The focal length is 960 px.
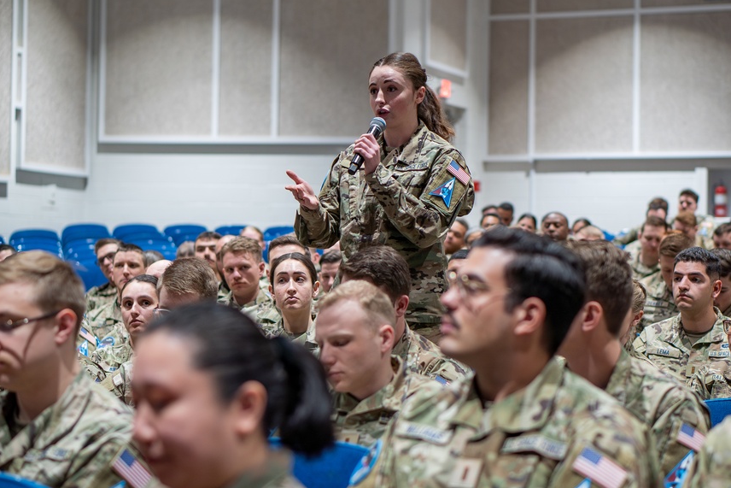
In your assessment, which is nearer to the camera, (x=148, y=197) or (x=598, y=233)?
(x=598, y=233)

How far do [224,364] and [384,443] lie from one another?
0.67 m

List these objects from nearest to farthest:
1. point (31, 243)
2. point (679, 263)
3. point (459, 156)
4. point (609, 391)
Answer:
1. point (609, 391)
2. point (459, 156)
3. point (679, 263)
4. point (31, 243)

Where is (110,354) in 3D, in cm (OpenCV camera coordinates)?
(-114, 49, 432)

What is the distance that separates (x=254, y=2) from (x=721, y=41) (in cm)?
588

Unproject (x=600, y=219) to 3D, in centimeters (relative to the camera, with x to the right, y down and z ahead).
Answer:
(307, -32, 1251)

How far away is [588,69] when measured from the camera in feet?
41.2

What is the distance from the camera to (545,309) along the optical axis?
1.82 m

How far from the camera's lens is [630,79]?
488 inches

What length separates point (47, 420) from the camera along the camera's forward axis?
2130 mm

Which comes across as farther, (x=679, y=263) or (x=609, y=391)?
(x=679, y=263)

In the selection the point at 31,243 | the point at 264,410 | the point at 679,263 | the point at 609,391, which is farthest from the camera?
the point at 31,243

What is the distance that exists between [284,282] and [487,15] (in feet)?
31.1

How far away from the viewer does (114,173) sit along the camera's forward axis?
11531 mm

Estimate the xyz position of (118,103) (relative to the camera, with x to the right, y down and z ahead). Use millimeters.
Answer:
(-2927, -1659, 11441)

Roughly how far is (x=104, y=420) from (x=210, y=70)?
9.55 metres

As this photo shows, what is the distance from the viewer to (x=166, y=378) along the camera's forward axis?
4.45 feet

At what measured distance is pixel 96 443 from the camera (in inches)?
81.3

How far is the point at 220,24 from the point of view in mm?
11275

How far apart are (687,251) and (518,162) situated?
836 centimetres

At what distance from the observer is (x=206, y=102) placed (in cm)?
1130

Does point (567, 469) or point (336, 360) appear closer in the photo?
point (567, 469)

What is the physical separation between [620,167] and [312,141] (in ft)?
13.6
